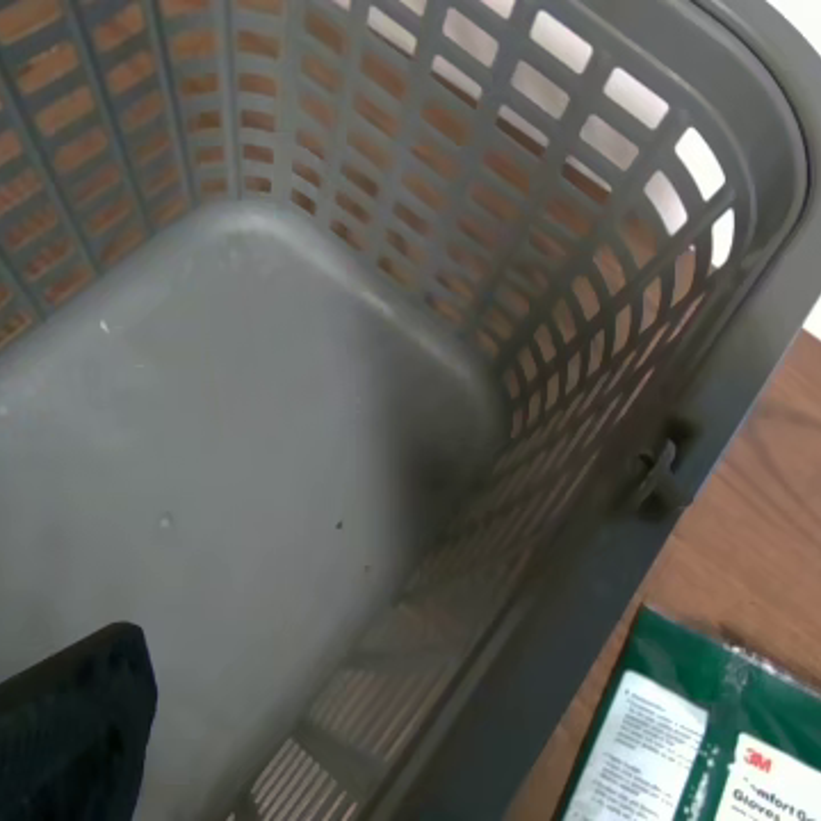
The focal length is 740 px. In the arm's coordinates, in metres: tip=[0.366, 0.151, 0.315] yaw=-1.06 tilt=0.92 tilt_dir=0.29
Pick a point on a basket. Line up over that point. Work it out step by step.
Basket: at (767, 206)
Spot straight below the gripper: (319, 727)
Gap right in the image: about 0.107 m
Gap up in the image: about 0.150 m
Image right, in the arm's axes = (cos(yaw), sin(yaw)) = (cos(-1.06), sin(-1.06)) = (0.489, -0.872)
Image up, in the arm's axes = (-sin(yaw), cos(yaw)) = (0.872, 0.489)
Move = gap right * image right + gap up * image up = 0.107 * (0.489, -0.872) + 0.150 * (0.872, 0.489) = (0.183, -0.020) m
Goal = tip + move = (0.366, 0.151) + (0.183, -0.020) = (0.549, 0.131) m
Distance to move = sqrt(0.183^2 + (-0.020)^2) = 0.184 m
Lined up to begin with (within 0.02 m)? 0.184 >= 0.02, so no
